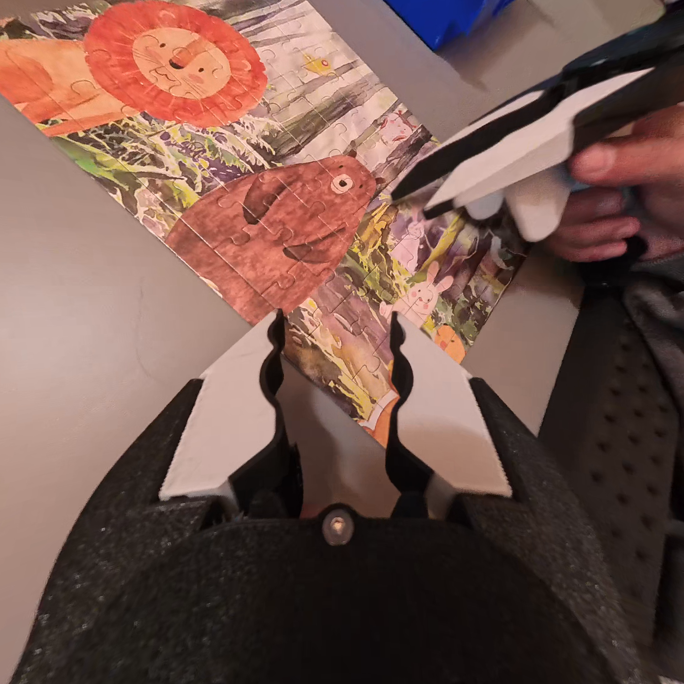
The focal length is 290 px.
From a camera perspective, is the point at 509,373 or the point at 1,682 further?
the point at 509,373

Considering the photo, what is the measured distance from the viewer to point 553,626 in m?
0.04

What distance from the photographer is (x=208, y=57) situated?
0.18m

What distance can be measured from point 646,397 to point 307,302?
25.3cm

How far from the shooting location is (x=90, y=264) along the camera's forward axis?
0.13 metres

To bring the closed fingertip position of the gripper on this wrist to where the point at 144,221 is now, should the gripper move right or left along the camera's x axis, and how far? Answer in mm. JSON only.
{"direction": "left", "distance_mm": 99}

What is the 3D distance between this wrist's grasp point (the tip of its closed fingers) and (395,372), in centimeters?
5.2

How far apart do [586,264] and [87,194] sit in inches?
13.80

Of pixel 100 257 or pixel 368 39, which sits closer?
pixel 100 257

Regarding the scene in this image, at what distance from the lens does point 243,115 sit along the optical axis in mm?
179

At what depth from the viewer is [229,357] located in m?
0.10

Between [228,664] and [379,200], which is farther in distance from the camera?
[379,200]

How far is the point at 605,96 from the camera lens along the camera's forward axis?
121 mm

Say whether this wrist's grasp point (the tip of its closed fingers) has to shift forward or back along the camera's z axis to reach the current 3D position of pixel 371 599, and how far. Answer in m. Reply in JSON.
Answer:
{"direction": "back", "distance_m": 0.109}

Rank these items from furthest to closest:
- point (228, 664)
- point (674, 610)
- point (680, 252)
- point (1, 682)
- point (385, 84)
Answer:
point (385, 84), point (680, 252), point (674, 610), point (1, 682), point (228, 664)

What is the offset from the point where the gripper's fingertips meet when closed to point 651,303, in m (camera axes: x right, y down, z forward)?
(0.239, -0.015, 0.069)

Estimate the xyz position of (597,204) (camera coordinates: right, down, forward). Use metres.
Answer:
(0.158, -0.085, 0.177)

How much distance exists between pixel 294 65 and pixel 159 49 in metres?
0.08

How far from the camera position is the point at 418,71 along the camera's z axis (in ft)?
0.81

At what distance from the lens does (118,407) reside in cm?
12.2

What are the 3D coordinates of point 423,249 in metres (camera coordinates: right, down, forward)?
(0.057, -0.065, 0.200)

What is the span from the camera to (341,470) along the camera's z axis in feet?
0.48

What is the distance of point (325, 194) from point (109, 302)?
133mm

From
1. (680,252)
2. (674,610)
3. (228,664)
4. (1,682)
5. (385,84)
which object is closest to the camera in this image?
(228,664)

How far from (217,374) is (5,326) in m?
0.10

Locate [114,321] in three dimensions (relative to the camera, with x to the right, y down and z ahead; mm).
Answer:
(-103, -9, 130)
